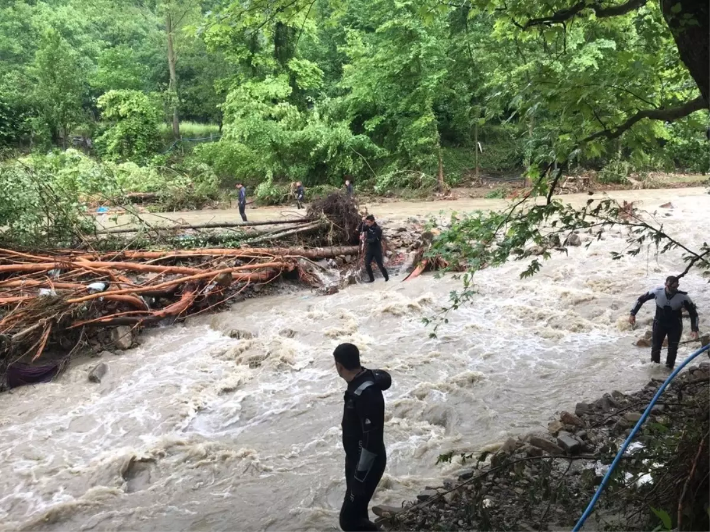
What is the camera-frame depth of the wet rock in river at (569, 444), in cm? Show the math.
Opposite edges: (558, 434), (580, 451)
Physical span parallel to the image plane ≈ 24.1 cm
Span in the image = sqrt((580 - 558)^2 + (451 - 434)^2) = 28 px
Focal length ≈ 530 px
Depth = focal length * physical span / span in the image = 530 * 24.1 / 28 = 456.2 cm
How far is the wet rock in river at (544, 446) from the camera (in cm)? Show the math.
Opposite edges: (529, 438), (563, 452)
Physical span parallel to the image plane ≈ 32.8 cm
Span in the image = sqrt((563 - 529)^2 + (452 - 438)^2) = 37 px
Depth = focal length * physical span / span in the image = 530 * 32.8 / 37 = 469.8 cm
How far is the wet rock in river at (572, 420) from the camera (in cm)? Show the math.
Opposite edges: (560, 417), (584, 422)
Physical span parallel to the image plane ≈ 25.2 cm
Span in the image = sqrt((584 - 560)^2 + (422 - 417)^2) = 25 px
Depth = focal length * physical span / span in the image = 530 * 25.2 / 25 = 534.2 cm
